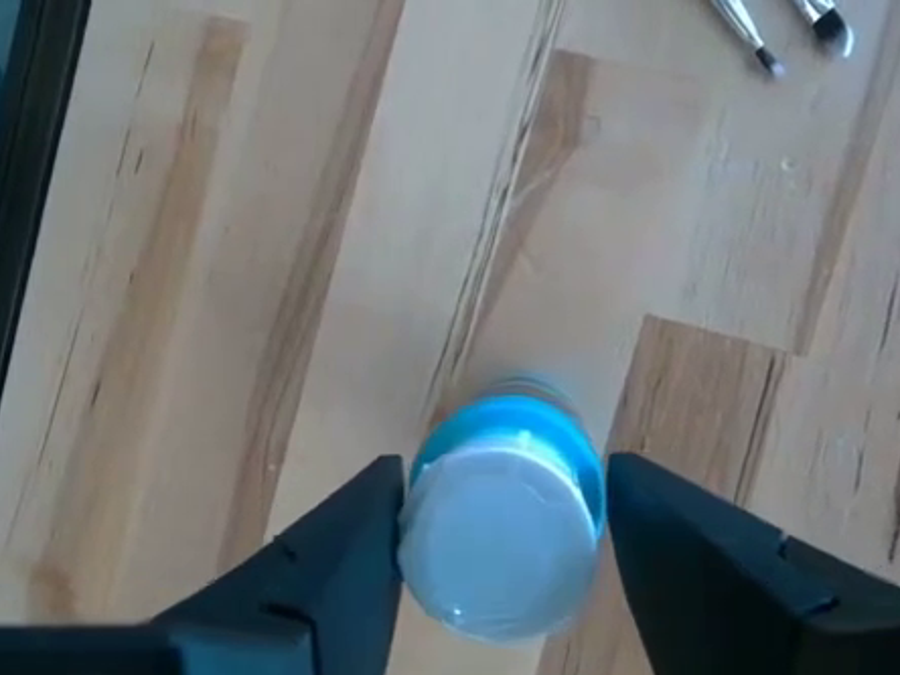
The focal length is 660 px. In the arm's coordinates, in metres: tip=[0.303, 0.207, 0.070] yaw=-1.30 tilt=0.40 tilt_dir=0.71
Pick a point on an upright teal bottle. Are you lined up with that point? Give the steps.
Upright teal bottle: pixel (501, 509)
Going straight down, the gripper lands at: (518, 475)
Error right in the image ≈ 0.000 m
Error up in the image ≈ -0.001 m
Image right, in the arm's axes = (cos(yaw), sin(yaw)) = (cos(-1.30), sin(-1.30)) = (0.267, -0.964)
Image up, in the arm's axes = (-sin(yaw), cos(yaw)) = (0.964, 0.267)
Move = error right · image right + error up · image up = 0.000 · (0.267, -0.964) + (-0.001) · (0.964, 0.267) = (-0.001, 0.000) m
Target = tip + move = (0.303, 0.207) + (-0.001, 0.000) = (0.302, 0.207) m
Distance to move = √((-0.001)² + 0.000²) = 0.001 m
Lined up (within 0.02 m)? 0.001 < 0.02, so yes
